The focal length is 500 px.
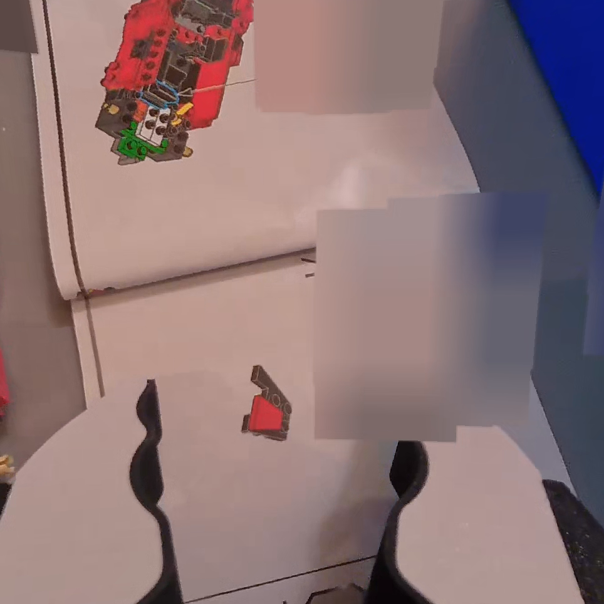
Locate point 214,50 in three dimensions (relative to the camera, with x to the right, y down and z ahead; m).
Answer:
(-0.031, -0.082, 0.199)

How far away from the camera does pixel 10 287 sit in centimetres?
15.8

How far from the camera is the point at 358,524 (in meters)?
0.126

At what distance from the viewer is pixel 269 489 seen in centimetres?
13.0

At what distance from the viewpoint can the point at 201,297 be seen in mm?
157

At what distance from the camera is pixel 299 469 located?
133mm

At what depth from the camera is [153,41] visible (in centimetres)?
20.1

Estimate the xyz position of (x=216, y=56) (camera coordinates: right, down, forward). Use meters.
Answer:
(-0.031, -0.080, 0.198)

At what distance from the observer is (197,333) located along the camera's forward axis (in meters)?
0.152

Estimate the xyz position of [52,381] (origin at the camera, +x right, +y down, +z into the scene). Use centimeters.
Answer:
(-7.4, 2.5, 14.5)

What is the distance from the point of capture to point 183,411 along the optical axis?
0.140 m

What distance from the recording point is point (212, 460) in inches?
5.26
